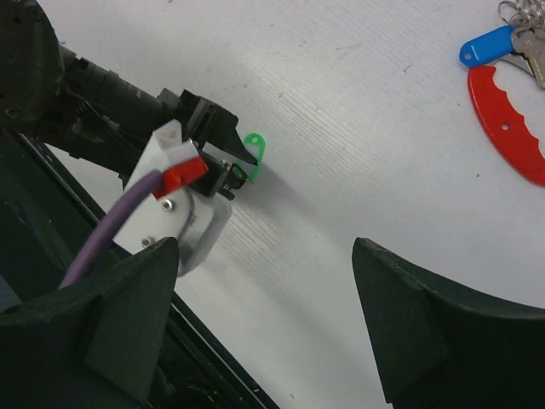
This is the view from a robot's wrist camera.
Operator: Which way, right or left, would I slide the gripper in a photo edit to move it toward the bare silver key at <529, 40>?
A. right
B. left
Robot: A.
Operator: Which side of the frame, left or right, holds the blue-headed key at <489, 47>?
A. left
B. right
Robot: B.
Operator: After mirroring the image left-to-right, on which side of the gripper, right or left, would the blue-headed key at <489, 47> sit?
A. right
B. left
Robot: B.
